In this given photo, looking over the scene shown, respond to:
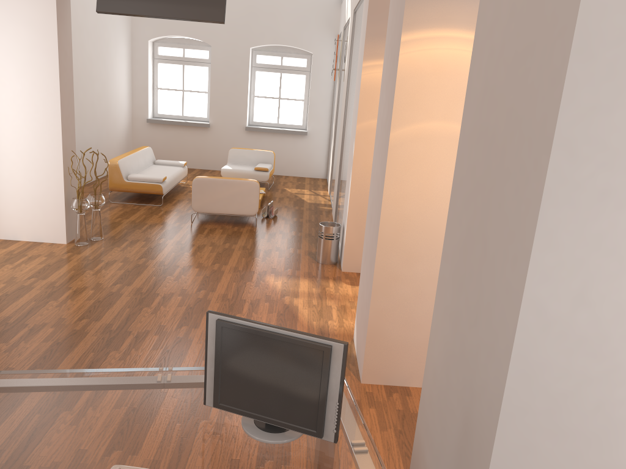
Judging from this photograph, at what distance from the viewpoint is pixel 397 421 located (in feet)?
11.1

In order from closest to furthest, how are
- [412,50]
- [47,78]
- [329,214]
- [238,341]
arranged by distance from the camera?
1. [238,341]
2. [412,50]
3. [47,78]
4. [329,214]

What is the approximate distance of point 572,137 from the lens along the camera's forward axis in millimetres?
1118

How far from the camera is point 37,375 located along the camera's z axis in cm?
219

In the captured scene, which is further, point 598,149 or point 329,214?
point 329,214

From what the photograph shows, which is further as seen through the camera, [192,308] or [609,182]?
[192,308]

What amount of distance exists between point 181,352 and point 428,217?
6.68 feet

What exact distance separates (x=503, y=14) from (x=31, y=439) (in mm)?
1979

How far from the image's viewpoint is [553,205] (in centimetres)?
116

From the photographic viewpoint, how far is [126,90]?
440 inches

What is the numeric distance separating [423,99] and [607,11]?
2.24 m

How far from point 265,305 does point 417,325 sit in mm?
1726

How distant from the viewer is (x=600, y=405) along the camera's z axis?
1.29 metres

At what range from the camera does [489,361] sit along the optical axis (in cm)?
138

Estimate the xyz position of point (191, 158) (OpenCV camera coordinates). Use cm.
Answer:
(-267, -167, 1188)

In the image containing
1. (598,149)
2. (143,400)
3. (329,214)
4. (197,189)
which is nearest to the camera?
(598,149)

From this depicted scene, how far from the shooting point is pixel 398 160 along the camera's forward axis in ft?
11.0

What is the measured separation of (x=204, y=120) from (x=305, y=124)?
2.24m

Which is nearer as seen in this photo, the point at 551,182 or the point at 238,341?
the point at 551,182

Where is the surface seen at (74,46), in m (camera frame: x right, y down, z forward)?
(-3.77, -2.98, 8.56)

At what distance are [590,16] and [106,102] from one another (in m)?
10.3

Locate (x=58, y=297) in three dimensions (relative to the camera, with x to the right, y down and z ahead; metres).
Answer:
(-2.23, 0.56, 4.76)

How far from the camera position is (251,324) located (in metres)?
1.86
